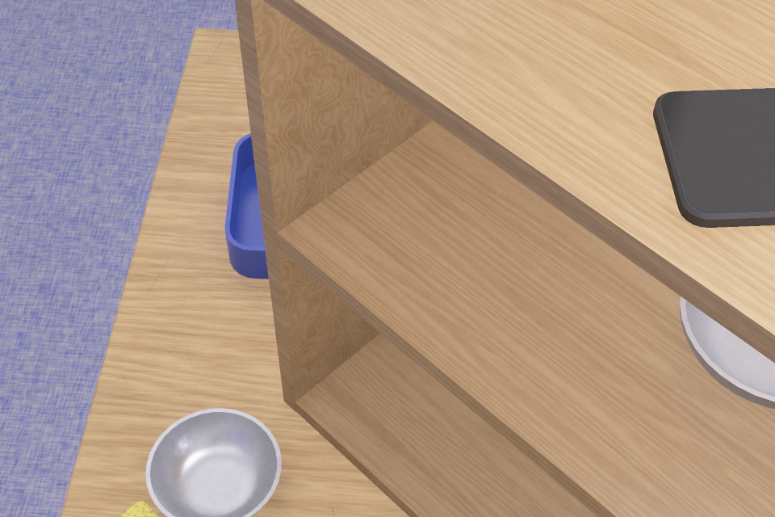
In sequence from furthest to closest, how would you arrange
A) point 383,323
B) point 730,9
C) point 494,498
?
point 494,498
point 383,323
point 730,9

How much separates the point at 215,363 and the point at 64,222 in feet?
3.297

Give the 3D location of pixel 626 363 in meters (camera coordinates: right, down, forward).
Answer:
(0.134, 0.059, 0.654)

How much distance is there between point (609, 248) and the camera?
705 millimetres

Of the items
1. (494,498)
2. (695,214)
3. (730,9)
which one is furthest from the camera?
(494,498)

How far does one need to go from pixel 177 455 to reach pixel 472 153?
1.011 feet

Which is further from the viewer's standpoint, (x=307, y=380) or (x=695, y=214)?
(x=307, y=380)

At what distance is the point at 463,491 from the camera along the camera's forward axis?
32.38 inches

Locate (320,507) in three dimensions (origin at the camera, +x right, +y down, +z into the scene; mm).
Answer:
(-48, 178, 829)

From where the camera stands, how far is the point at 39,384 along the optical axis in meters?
1.642

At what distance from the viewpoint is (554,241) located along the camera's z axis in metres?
0.708

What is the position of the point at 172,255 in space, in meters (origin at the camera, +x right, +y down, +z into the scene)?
(-0.180, -0.002, 0.970)

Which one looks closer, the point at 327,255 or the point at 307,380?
the point at 327,255

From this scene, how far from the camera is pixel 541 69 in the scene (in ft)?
1.682

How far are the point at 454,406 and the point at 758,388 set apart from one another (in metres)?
0.277

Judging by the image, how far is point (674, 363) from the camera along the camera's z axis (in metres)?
0.654

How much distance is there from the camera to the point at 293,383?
0.846m

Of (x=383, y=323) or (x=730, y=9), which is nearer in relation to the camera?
(x=730, y=9)

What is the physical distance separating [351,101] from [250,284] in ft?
0.994

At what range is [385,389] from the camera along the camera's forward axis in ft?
2.868

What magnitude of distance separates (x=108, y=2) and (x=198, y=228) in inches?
51.13

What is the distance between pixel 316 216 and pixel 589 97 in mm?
258

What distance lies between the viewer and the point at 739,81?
509 millimetres
